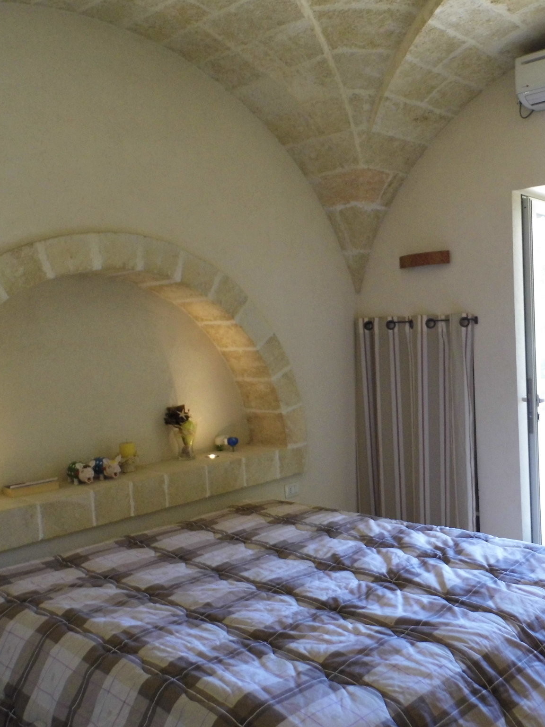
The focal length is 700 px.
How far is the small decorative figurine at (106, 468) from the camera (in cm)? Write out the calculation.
Opposite edges: (92, 467), (121, 467)
Physical span: about 15.5 cm
Apparent span = 121 - 92 = 29 px
Depth = focal length * physical span / apparent span = 700 * 15.5 / 29 = 374.1 cm
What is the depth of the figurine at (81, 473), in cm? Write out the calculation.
Opposite edges: (66, 472), (95, 472)
Physical span: about 14.7 cm
Apparent span = 95 - 66 = 29 px
Depth = focal length * physical span / apparent span = 700 * 14.7 / 29 = 354.8 cm
